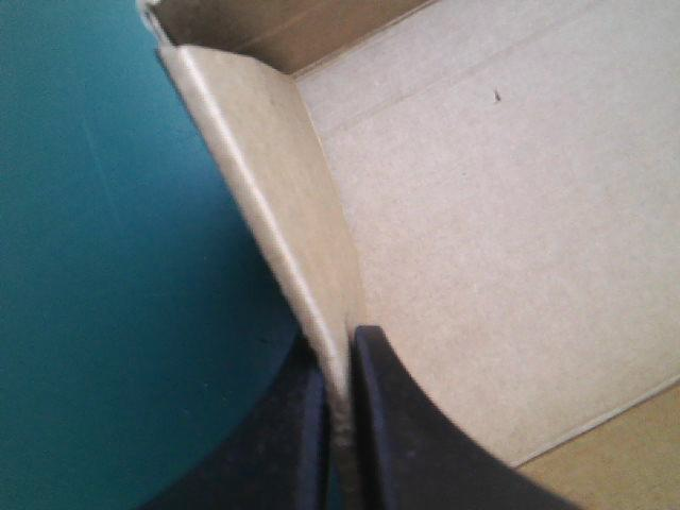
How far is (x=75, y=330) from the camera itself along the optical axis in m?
0.224

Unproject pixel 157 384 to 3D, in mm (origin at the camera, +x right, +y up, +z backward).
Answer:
(-77, -67, -229)

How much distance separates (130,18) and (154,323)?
0.422 feet

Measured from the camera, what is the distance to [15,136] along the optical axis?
217 mm

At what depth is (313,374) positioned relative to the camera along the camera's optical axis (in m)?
0.094

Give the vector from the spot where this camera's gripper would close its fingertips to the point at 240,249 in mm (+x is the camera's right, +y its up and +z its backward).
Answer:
(-43, 23, -110)

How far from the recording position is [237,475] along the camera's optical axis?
0.217ft

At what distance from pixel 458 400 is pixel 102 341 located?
0.150 meters

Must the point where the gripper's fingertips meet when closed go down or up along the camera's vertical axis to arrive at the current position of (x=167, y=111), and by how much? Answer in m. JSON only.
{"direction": "up", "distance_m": 0.082}

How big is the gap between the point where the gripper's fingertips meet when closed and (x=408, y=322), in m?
0.089

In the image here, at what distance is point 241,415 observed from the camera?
0.234 metres

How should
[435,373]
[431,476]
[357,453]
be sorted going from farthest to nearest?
[435,373]
[357,453]
[431,476]

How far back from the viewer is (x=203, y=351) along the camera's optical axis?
0.231m

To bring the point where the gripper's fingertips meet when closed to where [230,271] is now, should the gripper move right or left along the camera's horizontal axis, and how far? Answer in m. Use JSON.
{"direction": "left", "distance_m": 0.048}

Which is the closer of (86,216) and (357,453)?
(357,453)

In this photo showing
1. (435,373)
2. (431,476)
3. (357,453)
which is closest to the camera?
(431,476)

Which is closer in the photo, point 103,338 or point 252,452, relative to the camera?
point 252,452

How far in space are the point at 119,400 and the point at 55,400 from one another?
25 mm

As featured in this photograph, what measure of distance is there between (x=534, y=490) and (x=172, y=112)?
0.204m

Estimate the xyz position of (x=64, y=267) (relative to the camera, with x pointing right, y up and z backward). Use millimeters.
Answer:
(-114, -16, -222)

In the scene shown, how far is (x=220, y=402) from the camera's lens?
23.3cm

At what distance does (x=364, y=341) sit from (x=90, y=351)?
165 millimetres

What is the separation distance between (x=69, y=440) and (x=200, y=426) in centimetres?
5.4

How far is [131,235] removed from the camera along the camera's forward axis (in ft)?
0.739

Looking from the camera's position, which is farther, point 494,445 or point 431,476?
point 494,445

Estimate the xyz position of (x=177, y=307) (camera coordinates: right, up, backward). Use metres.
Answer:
(-0.068, -0.034, -0.229)

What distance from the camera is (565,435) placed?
21.4 cm
